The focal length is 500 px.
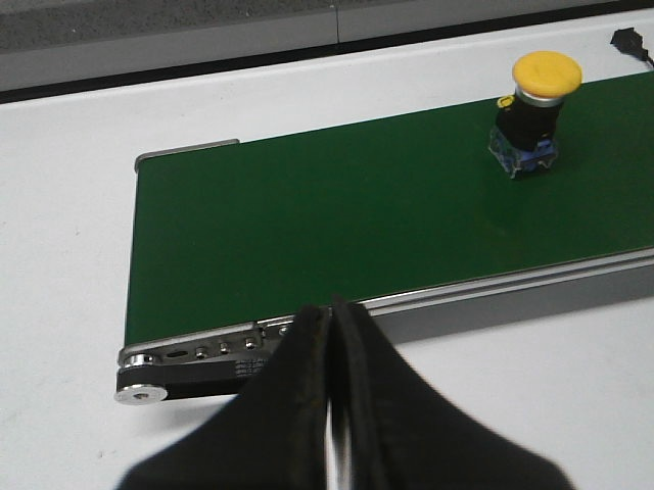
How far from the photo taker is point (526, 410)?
0.318 m

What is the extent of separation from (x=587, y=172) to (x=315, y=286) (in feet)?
0.648

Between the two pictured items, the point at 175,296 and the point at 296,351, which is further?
the point at 175,296

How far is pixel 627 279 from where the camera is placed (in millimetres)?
365

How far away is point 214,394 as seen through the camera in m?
0.298

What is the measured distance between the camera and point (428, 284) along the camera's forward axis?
298 mm

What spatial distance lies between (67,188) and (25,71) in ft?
0.519

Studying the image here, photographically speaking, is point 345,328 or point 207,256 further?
point 207,256

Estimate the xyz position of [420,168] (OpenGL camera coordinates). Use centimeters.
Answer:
(6.5, 3.9, -35.3)

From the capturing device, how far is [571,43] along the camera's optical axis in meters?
0.529

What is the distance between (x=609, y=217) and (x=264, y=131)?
12.01 inches

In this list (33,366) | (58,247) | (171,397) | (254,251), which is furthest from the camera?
(58,247)

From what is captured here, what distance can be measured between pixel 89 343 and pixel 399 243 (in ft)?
0.765

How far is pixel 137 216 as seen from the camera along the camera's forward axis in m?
0.348

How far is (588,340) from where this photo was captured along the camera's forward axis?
1.120 feet

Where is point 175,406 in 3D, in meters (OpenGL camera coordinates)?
(-0.101, -0.120, -0.335)

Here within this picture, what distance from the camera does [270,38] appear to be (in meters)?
0.528

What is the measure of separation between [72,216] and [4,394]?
153 mm

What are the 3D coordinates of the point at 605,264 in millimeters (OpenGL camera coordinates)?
(165, -24, -302)

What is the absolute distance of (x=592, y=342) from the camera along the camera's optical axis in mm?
340

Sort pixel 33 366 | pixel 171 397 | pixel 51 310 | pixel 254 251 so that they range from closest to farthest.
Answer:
pixel 171 397 → pixel 254 251 → pixel 33 366 → pixel 51 310

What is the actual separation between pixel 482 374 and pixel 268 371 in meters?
0.286

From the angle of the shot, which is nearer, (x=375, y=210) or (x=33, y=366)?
(x=375, y=210)
